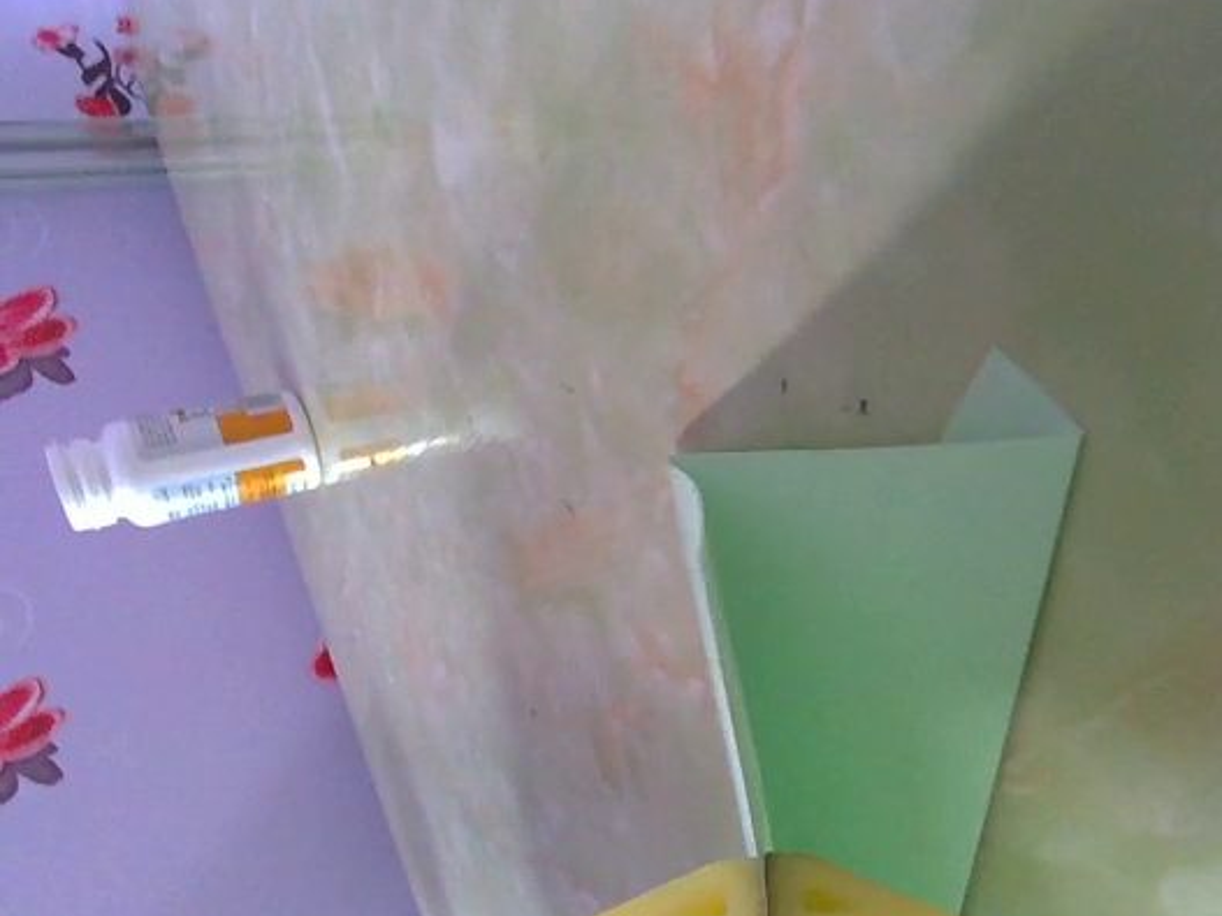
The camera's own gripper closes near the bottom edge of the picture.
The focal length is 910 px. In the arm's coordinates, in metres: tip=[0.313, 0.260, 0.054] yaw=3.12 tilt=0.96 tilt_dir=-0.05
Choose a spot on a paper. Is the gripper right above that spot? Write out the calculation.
Paper: at (868, 578)
Going straight down, the gripper lands at: (1035, 750)
Error right in the picture ~ -0.023 m
Error up in the picture ~ 0.017 m
Picture right, in the arm's axes = (cos(yaw), sin(yaw)) = (cos(3.12), sin(3.12)) = (-1.000, 0.022)
Picture up, in the arm's axes = (-sin(yaw), cos(yaw)) = (-0.022, -1.000)
Move = error right * picture right + error up * picture up = -0.023 * (-1.000, 0.022) + 0.017 * (-0.022, -1.000) = (0.023, -0.018) m
Target = tip + move = (0.313, 0.260) + (0.023, -0.018) = (0.336, 0.242) m
Distance to move = sqrt(0.023**2 + (-0.018)**2) = 0.029 m
Lined up (within 0.02 m)? 0.029 >= 0.02, so no
